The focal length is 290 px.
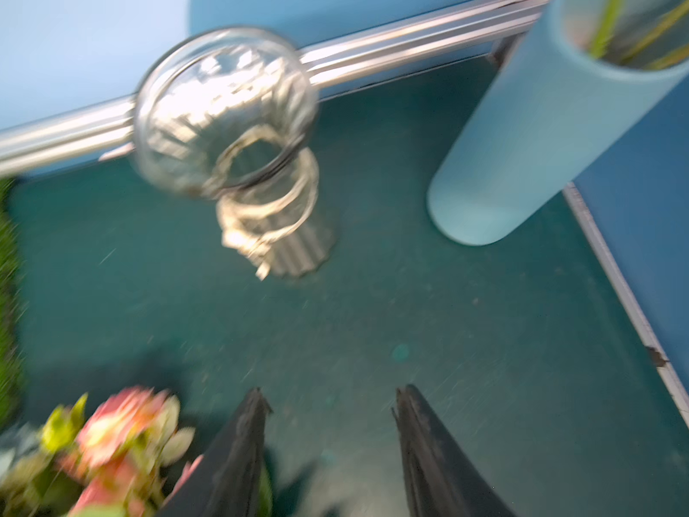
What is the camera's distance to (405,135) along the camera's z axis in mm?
381

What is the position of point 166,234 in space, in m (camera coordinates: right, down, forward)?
(-0.230, -0.030, 0.357)

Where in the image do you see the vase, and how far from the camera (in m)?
(539, 134), 0.179 m

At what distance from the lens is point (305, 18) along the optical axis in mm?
294

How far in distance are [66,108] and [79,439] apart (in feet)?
1.091

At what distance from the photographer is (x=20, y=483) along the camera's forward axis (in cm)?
25.3

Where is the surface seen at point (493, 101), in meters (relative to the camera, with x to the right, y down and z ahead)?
(0.101, -0.100, 0.201)

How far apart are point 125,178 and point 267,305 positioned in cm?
27.1

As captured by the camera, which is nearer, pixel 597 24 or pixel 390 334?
pixel 597 24

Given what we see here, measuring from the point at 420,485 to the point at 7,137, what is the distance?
1.648ft

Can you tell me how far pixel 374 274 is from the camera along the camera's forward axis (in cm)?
33.9

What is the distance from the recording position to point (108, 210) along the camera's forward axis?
36.8 cm

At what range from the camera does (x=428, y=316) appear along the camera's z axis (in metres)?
0.327

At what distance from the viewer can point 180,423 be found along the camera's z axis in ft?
0.993

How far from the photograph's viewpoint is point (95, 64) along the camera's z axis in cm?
28.0

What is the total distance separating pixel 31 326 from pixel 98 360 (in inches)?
4.08

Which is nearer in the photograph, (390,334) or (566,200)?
(390,334)

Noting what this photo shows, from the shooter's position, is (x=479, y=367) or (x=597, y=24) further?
(x=479, y=367)
